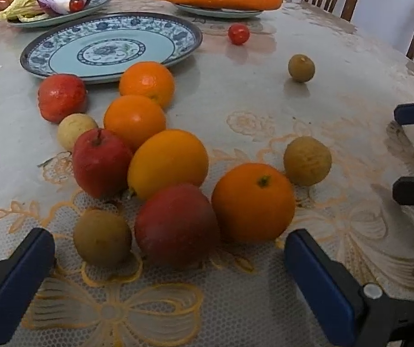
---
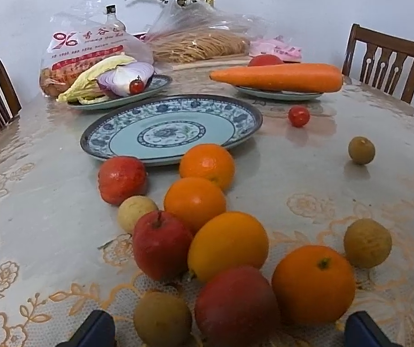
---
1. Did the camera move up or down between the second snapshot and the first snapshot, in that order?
Down
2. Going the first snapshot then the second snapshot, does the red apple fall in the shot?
Yes
